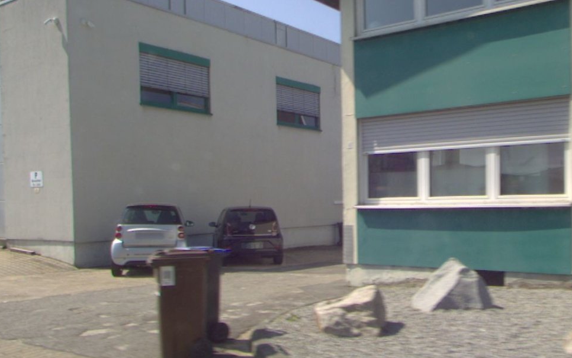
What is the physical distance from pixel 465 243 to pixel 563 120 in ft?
7.21

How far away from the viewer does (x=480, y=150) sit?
8787 mm

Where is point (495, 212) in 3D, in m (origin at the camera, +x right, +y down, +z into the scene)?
(3.02, 0.46, 8.05)

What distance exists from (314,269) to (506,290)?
630 centimetres

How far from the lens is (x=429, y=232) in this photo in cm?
874

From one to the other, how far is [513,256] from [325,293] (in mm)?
3136

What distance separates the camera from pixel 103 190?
15.9 metres

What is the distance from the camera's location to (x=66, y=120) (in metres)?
15.6

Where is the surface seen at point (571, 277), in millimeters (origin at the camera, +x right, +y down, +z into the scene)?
(3842, 1262, 7298)

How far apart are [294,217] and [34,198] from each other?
8.32m

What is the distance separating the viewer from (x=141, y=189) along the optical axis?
16.7 m

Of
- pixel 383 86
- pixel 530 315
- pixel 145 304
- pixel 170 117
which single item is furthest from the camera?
pixel 170 117

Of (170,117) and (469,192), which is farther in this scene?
(170,117)

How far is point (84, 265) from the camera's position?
15.5 m

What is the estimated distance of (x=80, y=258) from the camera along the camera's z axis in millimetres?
15434

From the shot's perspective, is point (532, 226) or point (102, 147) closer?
point (532, 226)

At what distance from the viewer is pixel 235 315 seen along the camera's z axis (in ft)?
25.4

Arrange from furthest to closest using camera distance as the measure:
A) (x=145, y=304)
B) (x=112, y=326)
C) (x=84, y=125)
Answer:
(x=84, y=125) → (x=145, y=304) → (x=112, y=326)

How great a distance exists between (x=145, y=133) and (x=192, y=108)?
523 centimetres

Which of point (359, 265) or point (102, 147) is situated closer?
point (359, 265)

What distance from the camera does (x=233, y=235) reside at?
49.4 feet

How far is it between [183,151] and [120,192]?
2.35m

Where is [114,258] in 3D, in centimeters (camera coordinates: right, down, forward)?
(-356, 164, 1310)
